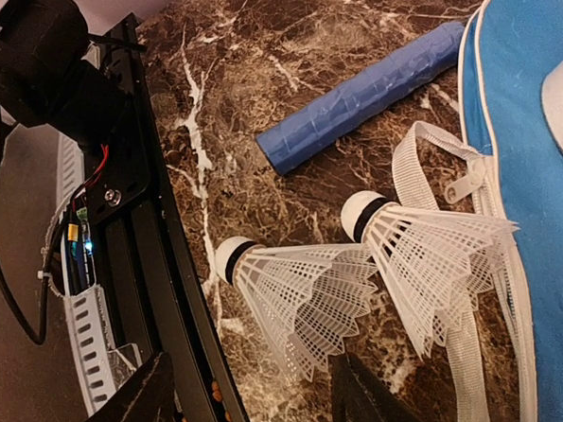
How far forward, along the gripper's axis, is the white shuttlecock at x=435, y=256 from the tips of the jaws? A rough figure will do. Still 4 cm.
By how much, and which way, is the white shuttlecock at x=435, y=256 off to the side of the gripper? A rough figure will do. 8 cm to the right or so.
